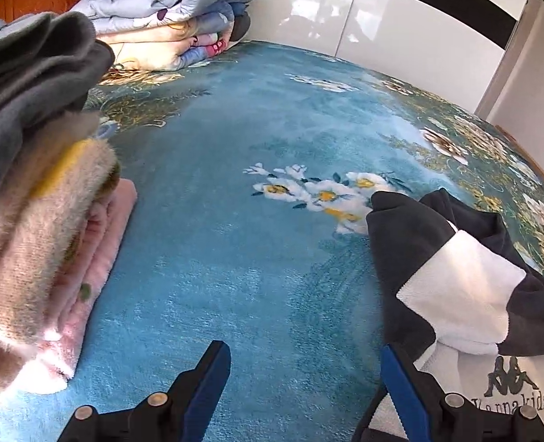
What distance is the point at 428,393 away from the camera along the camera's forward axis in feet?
0.208

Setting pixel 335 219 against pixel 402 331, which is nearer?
pixel 402 331

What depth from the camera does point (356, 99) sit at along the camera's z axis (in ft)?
2.289

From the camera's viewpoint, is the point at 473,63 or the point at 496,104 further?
the point at 496,104

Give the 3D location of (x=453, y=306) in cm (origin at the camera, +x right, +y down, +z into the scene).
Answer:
(15.8, 7.0, 19.2)

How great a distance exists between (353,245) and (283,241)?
0.080 m

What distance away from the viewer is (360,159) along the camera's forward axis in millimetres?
436

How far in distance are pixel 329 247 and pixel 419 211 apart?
107mm

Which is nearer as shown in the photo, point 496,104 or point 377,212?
point 377,212

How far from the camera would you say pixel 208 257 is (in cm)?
25.8

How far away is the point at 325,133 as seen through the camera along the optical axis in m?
0.487

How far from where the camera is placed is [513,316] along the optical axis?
0.208m

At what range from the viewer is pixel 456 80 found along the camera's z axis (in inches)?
50.80

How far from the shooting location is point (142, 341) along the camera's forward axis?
0.619 feet

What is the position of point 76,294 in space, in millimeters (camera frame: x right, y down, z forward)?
(-162, 51, 176)

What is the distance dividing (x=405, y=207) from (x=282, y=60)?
2.969 feet

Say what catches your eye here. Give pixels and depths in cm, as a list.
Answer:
- floral blanket [254, 243]: 27.8 cm

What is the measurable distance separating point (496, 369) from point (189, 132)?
52.9cm
